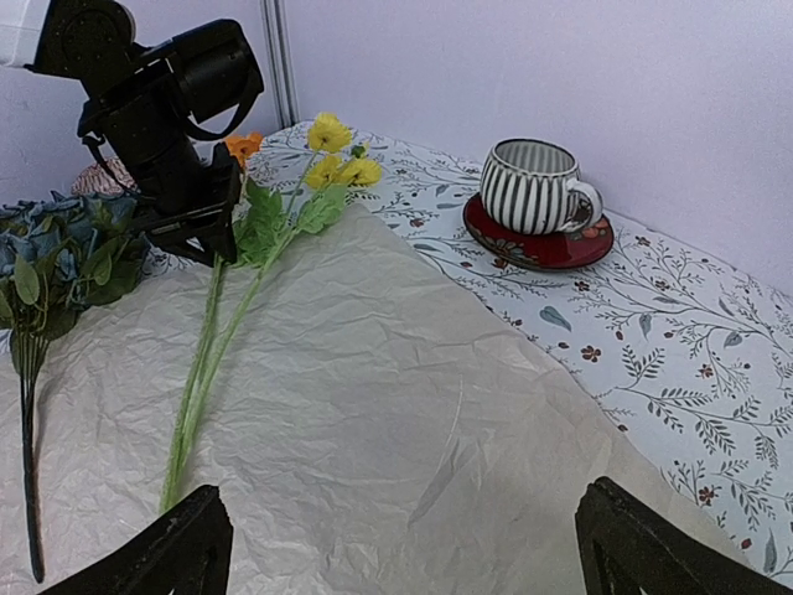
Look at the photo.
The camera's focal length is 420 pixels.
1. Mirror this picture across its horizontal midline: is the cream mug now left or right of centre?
right
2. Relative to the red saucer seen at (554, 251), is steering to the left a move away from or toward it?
away from
